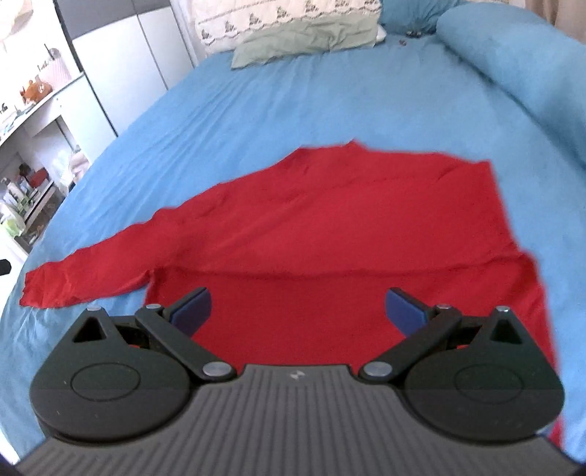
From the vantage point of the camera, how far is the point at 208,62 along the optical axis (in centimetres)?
118.7

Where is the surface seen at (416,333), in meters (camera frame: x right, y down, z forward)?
(0.035, 0.030, 0.072)

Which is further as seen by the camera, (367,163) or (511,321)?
(367,163)

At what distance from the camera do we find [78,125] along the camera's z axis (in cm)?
69.2

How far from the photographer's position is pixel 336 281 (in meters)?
0.280

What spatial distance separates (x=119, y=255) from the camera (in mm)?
368

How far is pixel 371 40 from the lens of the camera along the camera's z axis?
844 mm

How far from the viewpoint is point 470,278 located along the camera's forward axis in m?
0.240

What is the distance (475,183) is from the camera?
311 millimetres

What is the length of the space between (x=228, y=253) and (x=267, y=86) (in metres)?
0.631

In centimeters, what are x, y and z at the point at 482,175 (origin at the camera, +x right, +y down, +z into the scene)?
(25.9, -8.0, 31.4)

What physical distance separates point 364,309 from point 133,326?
21.5 centimetres

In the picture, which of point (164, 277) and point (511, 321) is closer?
point (511, 321)

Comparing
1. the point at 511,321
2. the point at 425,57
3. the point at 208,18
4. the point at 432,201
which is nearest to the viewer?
the point at 511,321

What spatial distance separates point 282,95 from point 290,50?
439mm

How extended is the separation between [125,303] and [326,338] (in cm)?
28.1

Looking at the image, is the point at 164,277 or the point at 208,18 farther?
the point at 208,18

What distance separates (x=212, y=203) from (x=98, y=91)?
0.936 metres

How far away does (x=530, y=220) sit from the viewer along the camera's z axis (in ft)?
0.902

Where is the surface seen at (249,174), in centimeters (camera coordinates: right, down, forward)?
(-8.1, -9.5, 43.3)

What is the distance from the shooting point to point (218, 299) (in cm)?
29.5

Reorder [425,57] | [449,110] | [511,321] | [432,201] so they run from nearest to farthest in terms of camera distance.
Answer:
[511,321] → [432,201] → [449,110] → [425,57]

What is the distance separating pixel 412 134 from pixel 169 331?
49.0 centimetres
